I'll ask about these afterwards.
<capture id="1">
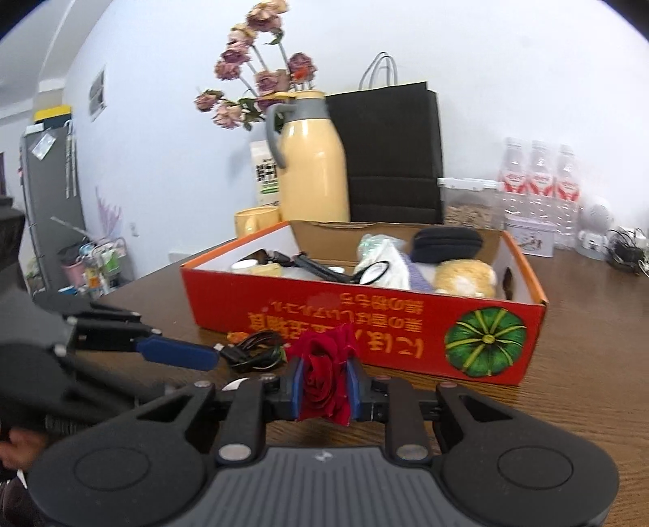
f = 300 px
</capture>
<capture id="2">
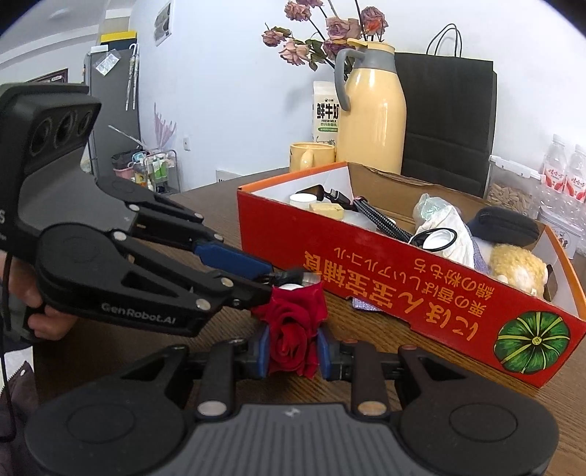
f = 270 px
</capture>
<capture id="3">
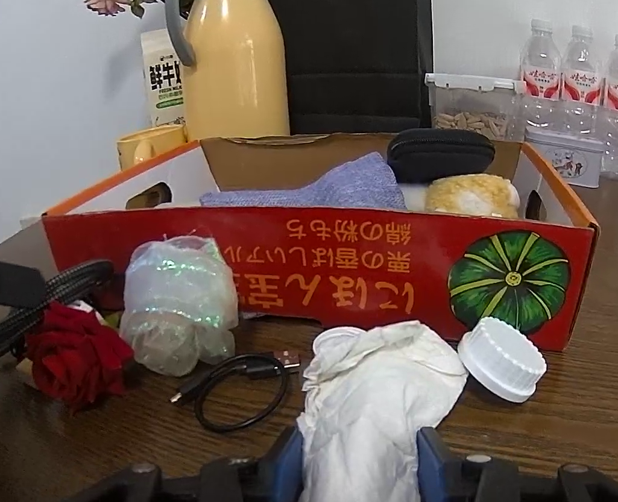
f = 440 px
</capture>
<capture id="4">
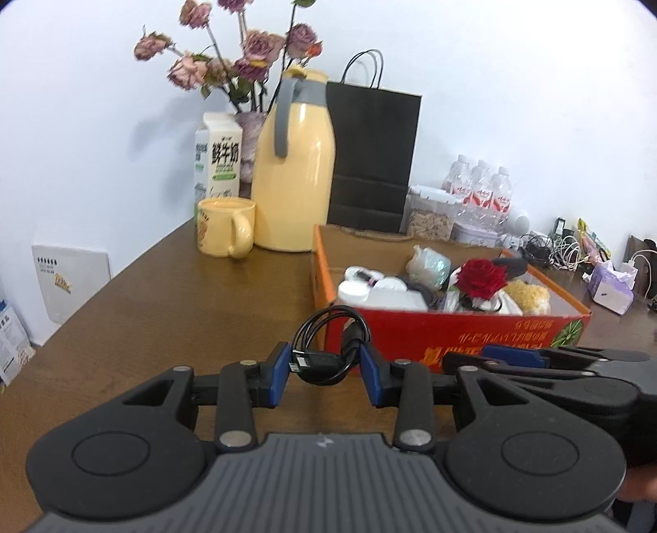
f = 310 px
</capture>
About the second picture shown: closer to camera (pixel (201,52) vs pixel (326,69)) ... Pixel (326,69).
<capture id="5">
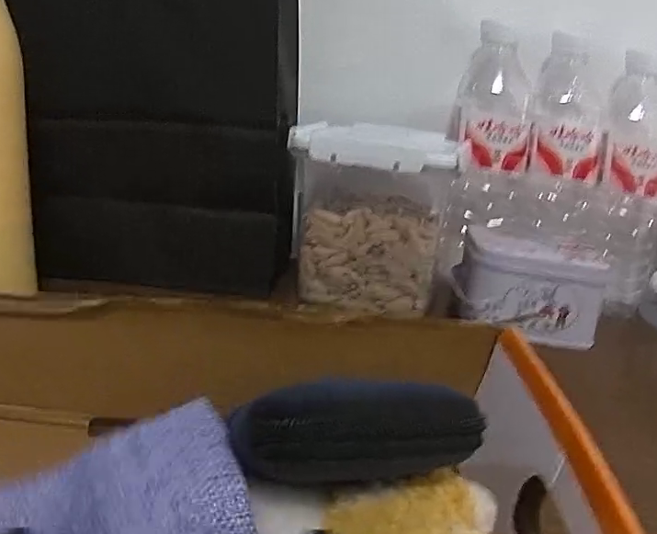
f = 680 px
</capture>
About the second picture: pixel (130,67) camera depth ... 70.7 inches.
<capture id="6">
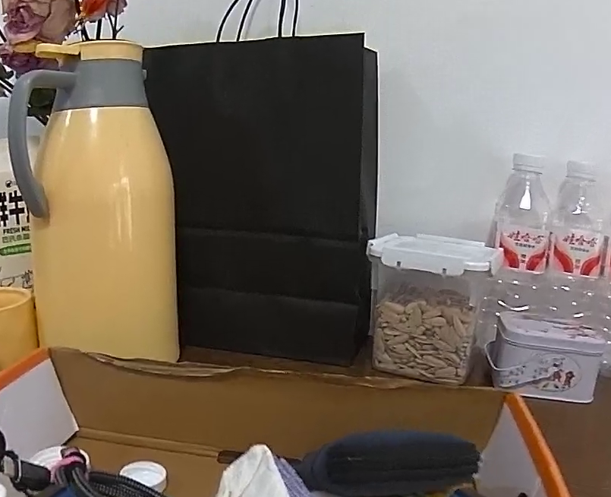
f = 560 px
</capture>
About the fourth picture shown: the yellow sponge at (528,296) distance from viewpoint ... 12.4 inches.
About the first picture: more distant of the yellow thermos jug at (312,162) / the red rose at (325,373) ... The yellow thermos jug.
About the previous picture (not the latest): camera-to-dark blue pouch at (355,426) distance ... 7.2 inches.
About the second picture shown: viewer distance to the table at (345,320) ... 8.2 inches.
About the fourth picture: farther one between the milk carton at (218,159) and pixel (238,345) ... The milk carton at (218,159).
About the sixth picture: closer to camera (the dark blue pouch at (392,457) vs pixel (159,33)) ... The dark blue pouch at (392,457).
